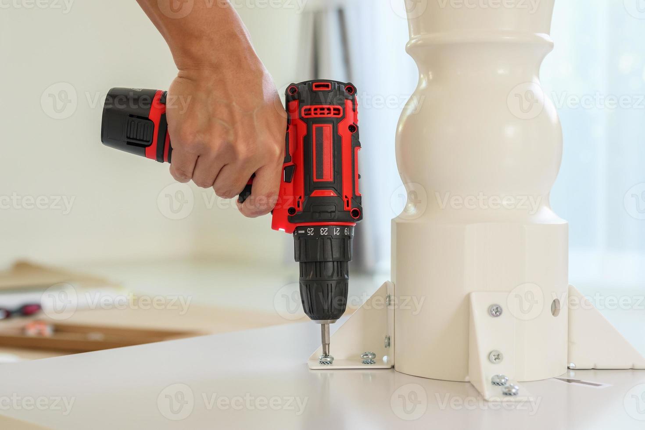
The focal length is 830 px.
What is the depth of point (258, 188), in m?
0.66
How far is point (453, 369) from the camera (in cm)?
57.2
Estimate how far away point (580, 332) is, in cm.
59.3
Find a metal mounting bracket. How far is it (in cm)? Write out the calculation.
Location: (492, 344)
Edges: (486, 292), (499, 399)
Size in the image = √((499 − 486)² + (399 − 292)²) = 108 px
Real size ≈ 7.2 cm
Distance = focal length × real size / size in the image = 830 × 7.2 / 108 = 55.3 cm
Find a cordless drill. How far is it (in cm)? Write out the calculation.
Location: (302, 180)
Edges: (110, 89), (352, 231)
Size in the image = √((352 − 110)² + (231 − 89)²) = 281 px
Real size ≈ 21.5 cm
Distance = focal length × real size / size in the image = 830 × 21.5 / 281 = 63.5 cm
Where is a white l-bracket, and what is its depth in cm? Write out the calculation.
Location: (363, 335)
Edges: (334, 368), (394, 296)
Size in the image = √((394 − 334)² + (368 − 296)²) = 94 px
Real size ≈ 7.1 cm
Distance = focal length × real size / size in the image = 830 × 7.1 / 94 = 62.7 cm
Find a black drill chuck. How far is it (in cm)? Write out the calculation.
Location: (324, 269)
Edges: (323, 225), (324, 321)
Size in the image = √((324 − 323)² + (321 − 225)²) = 96 px
Real size ≈ 7.3 cm
Distance = focal length × real size / size in the image = 830 × 7.3 / 96 = 63.1 cm
